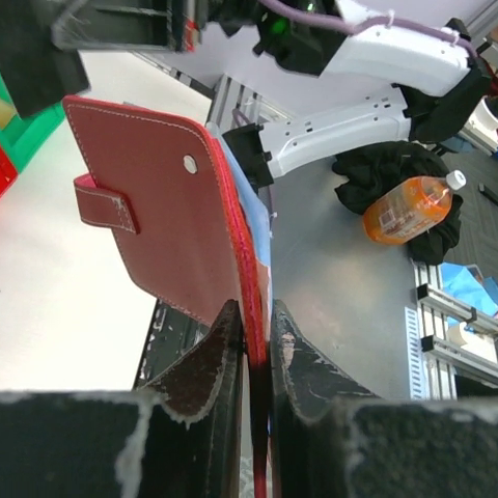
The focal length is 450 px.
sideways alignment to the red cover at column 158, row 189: 0.037 m left
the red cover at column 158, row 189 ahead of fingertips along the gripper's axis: 0.045 m
